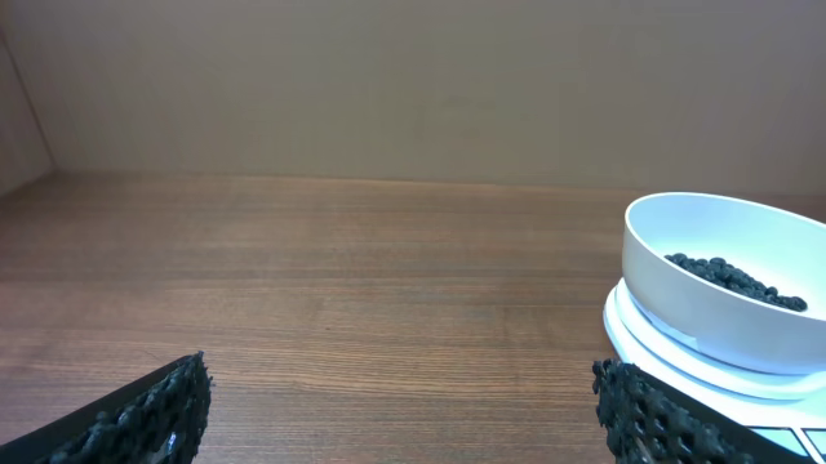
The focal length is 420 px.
The straight-line distance between the gripper tips and the scale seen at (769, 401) is 29.5 cm.
The round plain white bowl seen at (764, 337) is located 24.7 cm from the end effector's fingertips.
